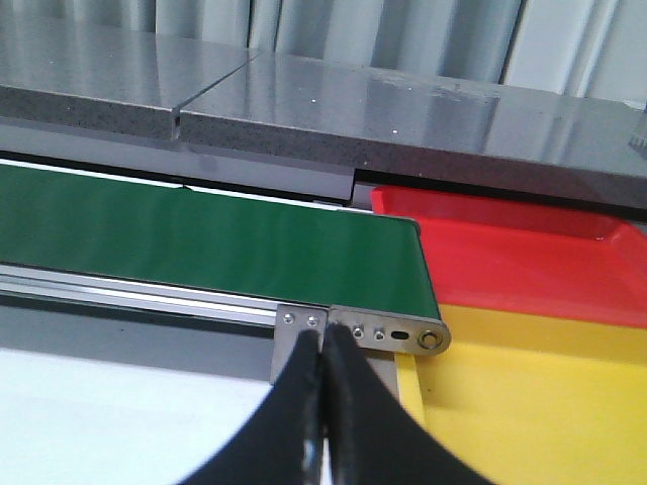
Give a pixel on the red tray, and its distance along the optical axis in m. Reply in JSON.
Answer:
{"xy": [526, 254], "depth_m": 0.579}

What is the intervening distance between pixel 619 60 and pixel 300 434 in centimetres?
130.2

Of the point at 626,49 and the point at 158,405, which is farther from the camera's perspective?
the point at 626,49

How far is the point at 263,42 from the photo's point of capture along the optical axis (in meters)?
1.150

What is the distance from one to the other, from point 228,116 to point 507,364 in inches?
16.02

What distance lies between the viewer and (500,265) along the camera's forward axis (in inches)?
21.65

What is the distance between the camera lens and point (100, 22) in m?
1.165

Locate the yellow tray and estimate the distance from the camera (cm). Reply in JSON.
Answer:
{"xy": [526, 395], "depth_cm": 36.7}

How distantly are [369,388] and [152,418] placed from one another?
27.0cm

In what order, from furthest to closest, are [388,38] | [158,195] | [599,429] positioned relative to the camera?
[388,38], [158,195], [599,429]

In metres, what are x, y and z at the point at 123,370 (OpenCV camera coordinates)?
(-0.135, 0.096, 0.346)

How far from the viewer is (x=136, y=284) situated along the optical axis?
1.052 ft

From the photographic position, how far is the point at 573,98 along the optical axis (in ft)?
3.529

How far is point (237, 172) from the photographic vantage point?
2.088ft

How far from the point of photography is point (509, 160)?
590 millimetres

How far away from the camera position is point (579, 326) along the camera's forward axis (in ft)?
1.348

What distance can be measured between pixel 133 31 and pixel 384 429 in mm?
1206

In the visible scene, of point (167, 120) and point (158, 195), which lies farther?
point (167, 120)

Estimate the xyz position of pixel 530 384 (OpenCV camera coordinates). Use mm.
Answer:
(159, 116, 379)
